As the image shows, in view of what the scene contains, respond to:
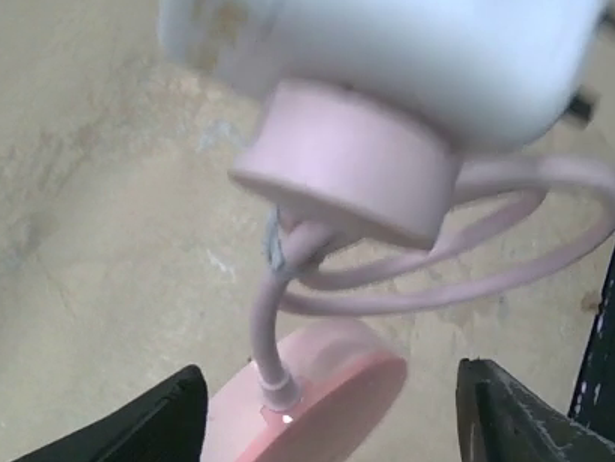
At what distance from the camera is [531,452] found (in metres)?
0.099

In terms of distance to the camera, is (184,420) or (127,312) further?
(127,312)

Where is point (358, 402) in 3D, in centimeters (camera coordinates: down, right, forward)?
(6.5, 2.0, 24.0)

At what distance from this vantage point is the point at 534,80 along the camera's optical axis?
0.286 ft

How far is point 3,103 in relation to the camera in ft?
1.616

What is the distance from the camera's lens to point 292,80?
0.098 metres

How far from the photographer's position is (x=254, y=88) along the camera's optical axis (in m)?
0.108

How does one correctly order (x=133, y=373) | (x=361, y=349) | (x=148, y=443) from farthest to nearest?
(x=133, y=373) → (x=361, y=349) → (x=148, y=443)

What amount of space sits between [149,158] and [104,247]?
0.071 m

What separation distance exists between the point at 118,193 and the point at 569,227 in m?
0.303

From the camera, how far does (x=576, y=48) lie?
3.50 inches

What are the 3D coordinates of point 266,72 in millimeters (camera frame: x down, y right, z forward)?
(-24, -6, 101)

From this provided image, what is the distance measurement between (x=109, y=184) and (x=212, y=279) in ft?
0.341

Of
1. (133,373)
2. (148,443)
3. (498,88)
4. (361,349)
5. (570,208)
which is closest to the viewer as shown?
(498,88)

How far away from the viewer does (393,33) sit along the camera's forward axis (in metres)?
0.084

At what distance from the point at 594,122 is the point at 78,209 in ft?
1.196

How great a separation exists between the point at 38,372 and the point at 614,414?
33.7 centimetres

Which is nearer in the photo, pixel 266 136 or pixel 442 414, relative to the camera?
pixel 266 136

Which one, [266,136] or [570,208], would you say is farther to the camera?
[570,208]

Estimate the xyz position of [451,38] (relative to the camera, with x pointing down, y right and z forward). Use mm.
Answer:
(-25, 19, 84)

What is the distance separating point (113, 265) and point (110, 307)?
0.029m

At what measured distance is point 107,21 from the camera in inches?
20.74

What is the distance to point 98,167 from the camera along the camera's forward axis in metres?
0.460
